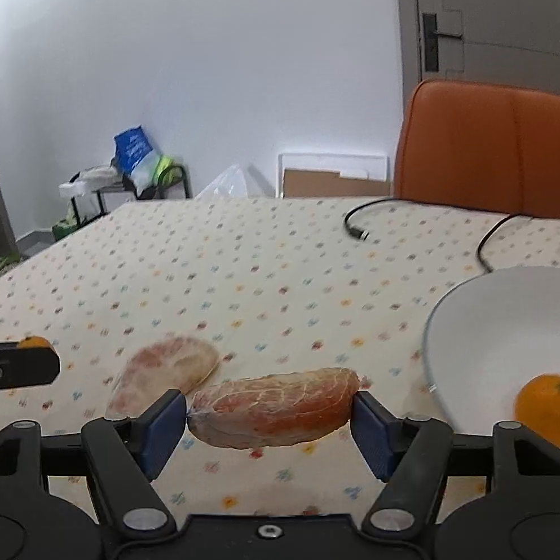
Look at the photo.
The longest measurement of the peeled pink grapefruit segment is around 51 mm.
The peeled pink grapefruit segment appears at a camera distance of 122 mm.
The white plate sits 246 mm from the camera.
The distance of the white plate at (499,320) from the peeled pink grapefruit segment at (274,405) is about 194 mm.
